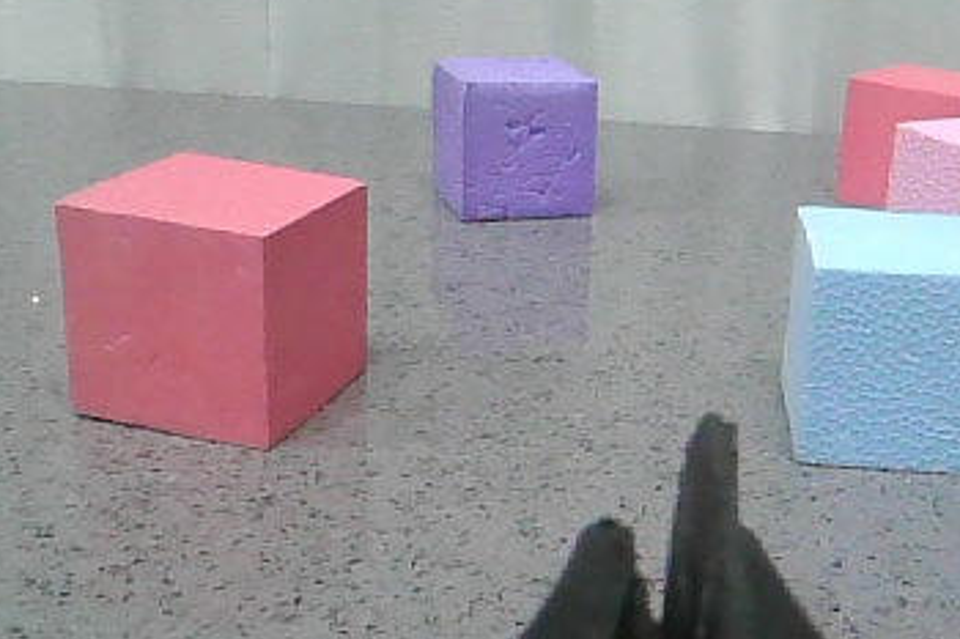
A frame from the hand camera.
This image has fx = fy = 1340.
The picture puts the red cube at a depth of 35.0 centimeters.
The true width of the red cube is 8.2 centimeters.
